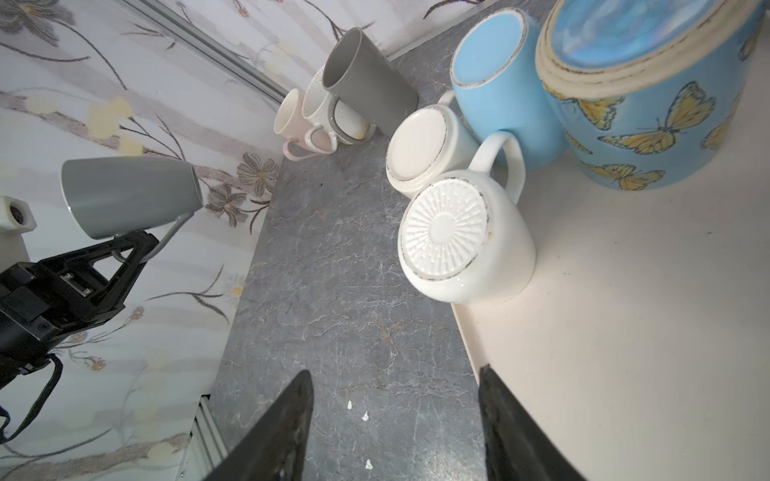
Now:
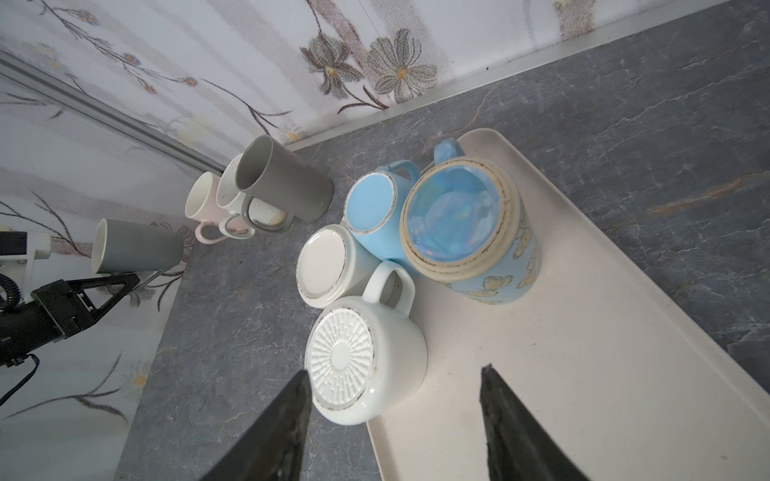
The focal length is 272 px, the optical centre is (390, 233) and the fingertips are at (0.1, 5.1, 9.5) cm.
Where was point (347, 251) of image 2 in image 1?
[449, 125]
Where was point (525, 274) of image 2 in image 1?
[723, 119]
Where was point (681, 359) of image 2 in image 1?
out of view
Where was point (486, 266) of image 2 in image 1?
[702, 50]
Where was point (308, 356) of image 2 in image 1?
[403, 235]
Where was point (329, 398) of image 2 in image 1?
[428, 270]
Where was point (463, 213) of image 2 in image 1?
out of view
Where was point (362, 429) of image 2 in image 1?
[449, 331]
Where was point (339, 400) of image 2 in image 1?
[441, 271]
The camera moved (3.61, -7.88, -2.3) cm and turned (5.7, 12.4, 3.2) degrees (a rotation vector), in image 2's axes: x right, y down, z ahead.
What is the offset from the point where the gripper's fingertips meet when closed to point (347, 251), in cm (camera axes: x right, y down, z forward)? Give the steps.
In image 1: (449, 125)
Lens distortion: small, but non-square pixels can throw off triangulation
Depth ≈ 26.5 cm
Right of the camera ≈ -4.1 cm
Down from the camera ≈ 1.6 cm
From the fingertips = (right, down, depth) - fingertips = (-4.1, 1.6, 26.5) - (0.1, 5.1, 9.5) = (-4.2, -3.5, 17.0) cm
Between the fingers? no
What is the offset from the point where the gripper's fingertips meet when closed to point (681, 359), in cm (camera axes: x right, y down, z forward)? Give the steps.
In image 1: out of view, so can't triangulate
Depth ≈ 17.9 cm
Right of the camera ≈ 19.3 cm
Down from the camera ≈ 7.8 cm
From the fingertips = (right, down, depth) - fingertips = (19.3, 7.8, 17.9) - (0.1, 5.1, 9.5) = (19.2, 2.7, 8.4) cm
Between the fingers? no
